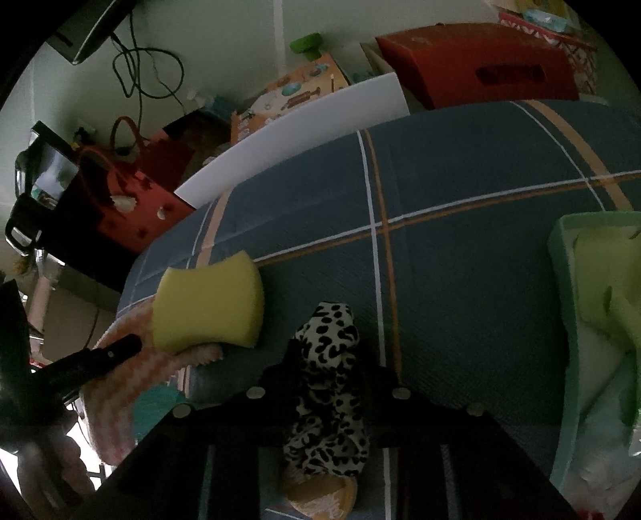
[INFO] range the spot at pixel (343, 179) to the spot at pixel (463, 403) (centimetres): 20
[INFO] which nearer the spot at pixel (145, 241) vs the spot at pixel (463, 403): spot at pixel (463, 403)
[INFO] the spot at pixel (426, 391) depth estimate (centimetres): 12
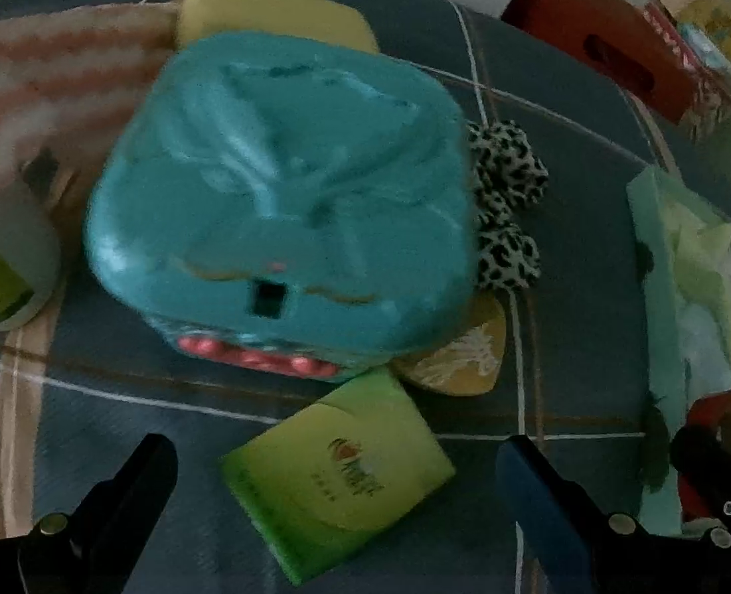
[INFO] range the spot at pixel (614, 269) to the spot at pixel (338, 2) (centimetres): 29
[INFO] which nearer the spot at pixel (338, 2) vs the spot at pixel (143, 391): spot at pixel (143, 391)
[INFO] the spot at pixel (585, 436) depth estimate (centimetres): 18
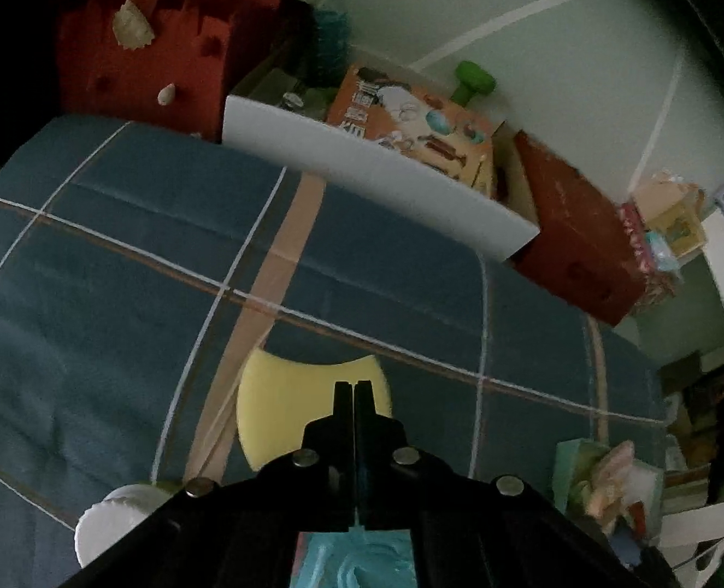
[INFO] range the spot at pixel (353, 118) to the spot at pixel (195, 169) (centimetres): 20
[INFO] which nearer the spot at pixel (525, 81) vs the spot at pixel (353, 118): spot at pixel (353, 118)
[INFO] the spot at pixel (429, 284) depth estimate (centimetres): 31
